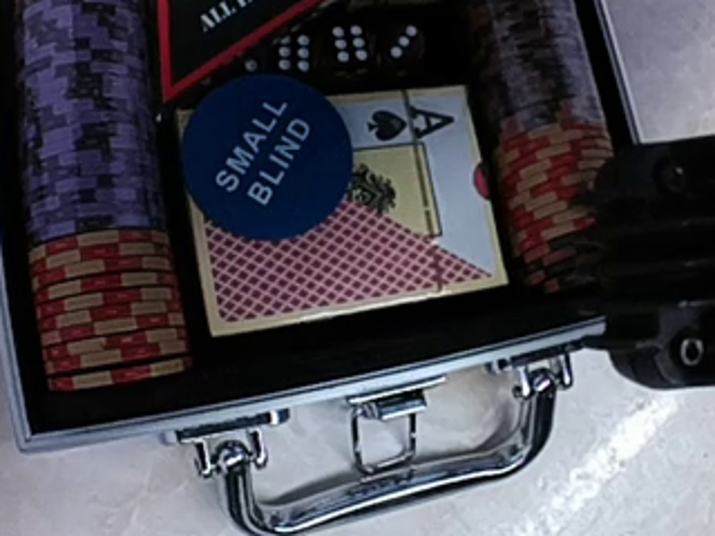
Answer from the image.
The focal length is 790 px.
Quick check: how far is the surface at column 439, row 530 from the surface at column 367, row 217? 10 cm.
how far away is the surface at column 439, row 530 from the camera in this shot 24 cm.
How do the surface at column 367, row 217 and the surface at column 121, row 403 compare, which is closer to the camera? The surface at column 121, row 403.
Determine whether the surface at column 351, row 349 is positioned at a distance of less than 46 cm from the camera. (Y/N) Y.
What depth would a depth sensor at the camera report for the surface at column 389, row 338? 22 cm.
In this photo, does the surface at column 403, row 391 lie less than 12 cm from the point the shot was taken from? (Y/N) N.
If I'm looking through this camera, how far away is the surface at column 374, row 443? 24 cm.
